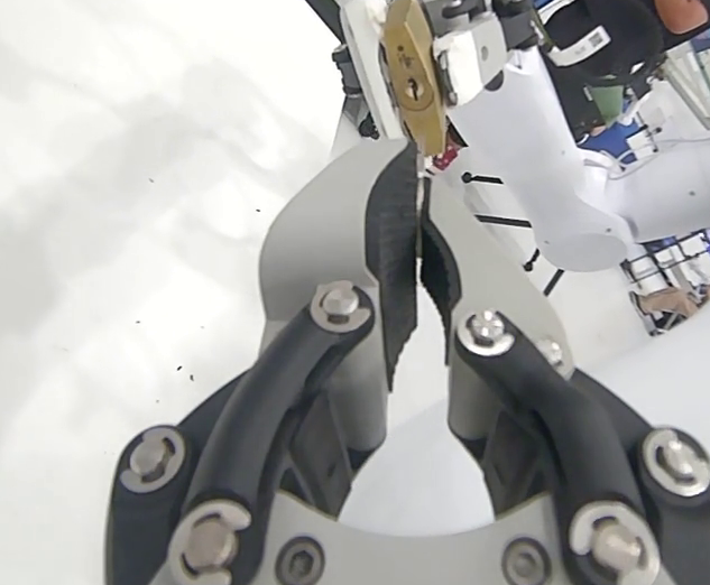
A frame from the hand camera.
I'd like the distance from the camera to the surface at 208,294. Approximately 37.2 cm
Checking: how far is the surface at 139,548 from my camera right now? Approximately 7.5 cm
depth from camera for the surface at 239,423 Approximately 8.1 cm
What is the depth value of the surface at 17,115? Approximately 30.8 cm
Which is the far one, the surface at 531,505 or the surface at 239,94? The surface at 239,94
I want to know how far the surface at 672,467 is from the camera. Approximately 7.1 cm
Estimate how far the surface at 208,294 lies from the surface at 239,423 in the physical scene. Approximately 30.3 cm
